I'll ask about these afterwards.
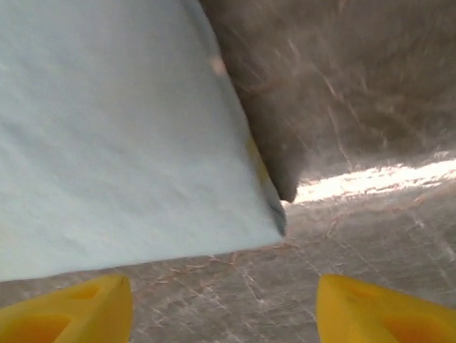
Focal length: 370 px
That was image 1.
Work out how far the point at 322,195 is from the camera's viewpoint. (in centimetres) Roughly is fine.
13
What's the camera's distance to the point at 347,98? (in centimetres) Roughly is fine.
11
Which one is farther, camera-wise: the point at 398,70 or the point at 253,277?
point at 253,277
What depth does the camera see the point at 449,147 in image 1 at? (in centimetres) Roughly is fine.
10
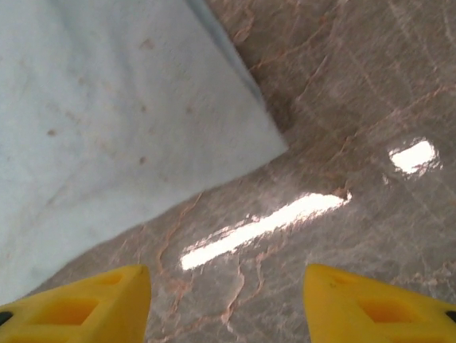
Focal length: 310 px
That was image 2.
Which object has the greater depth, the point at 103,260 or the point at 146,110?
point at 103,260
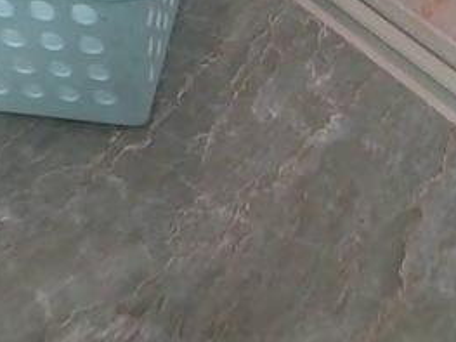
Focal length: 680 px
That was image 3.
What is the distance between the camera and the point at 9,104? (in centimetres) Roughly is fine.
28
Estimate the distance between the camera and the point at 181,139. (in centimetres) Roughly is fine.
28
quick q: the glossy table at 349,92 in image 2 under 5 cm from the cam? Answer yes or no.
no
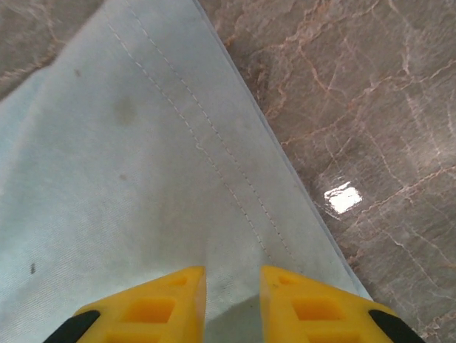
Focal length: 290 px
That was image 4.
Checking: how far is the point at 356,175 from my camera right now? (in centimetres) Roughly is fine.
10
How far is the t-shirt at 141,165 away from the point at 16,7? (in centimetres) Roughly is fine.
6
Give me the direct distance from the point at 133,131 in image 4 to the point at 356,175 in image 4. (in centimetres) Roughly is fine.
8
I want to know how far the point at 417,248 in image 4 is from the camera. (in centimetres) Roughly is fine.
11
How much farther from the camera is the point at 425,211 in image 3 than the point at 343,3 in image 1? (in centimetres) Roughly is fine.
17
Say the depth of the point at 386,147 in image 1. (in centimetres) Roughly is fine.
11
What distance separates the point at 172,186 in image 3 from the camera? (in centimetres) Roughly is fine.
27
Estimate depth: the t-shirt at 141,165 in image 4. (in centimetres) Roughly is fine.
10
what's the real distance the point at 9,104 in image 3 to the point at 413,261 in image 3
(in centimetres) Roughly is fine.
17
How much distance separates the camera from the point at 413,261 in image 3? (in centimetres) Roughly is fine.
25
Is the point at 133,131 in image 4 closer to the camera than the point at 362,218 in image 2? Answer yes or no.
yes
